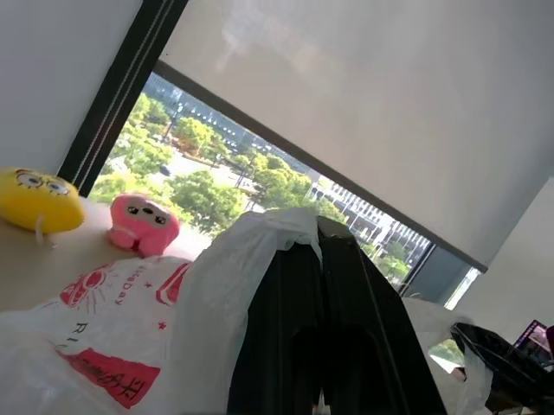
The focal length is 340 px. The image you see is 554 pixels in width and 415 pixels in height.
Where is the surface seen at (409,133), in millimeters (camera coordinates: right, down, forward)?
(396, -236, 1017)

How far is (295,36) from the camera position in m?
0.797

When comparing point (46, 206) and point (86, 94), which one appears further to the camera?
point (86, 94)

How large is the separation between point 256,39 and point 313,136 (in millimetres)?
279

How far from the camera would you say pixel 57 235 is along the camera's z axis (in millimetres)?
433

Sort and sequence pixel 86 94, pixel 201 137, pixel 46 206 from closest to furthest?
pixel 46 206
pixel 86 94
pixel 201 137

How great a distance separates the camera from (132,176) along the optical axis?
83.6 centimetres

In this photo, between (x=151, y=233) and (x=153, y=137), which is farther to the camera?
(x=153, y=137)

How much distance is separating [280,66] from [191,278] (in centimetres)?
82.0

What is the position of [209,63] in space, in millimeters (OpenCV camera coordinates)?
(-151, -333, 755)

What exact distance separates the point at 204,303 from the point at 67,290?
22.3 centimetres

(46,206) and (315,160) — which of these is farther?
(315,160)

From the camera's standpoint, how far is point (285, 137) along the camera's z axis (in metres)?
0.889

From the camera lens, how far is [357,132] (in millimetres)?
954

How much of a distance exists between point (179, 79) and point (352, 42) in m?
0.438

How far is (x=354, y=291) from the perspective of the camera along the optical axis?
0.213 feet

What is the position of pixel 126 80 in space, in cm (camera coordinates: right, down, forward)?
(-28.5, -24.9, 63.7)

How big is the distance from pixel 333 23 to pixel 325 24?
0.069ft

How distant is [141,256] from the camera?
49.2 cm

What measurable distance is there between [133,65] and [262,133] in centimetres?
34.1

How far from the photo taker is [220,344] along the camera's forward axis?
6.8 cm

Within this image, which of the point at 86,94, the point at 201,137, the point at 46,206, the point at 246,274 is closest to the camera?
the point at 246,274

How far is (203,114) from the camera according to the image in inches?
32.56
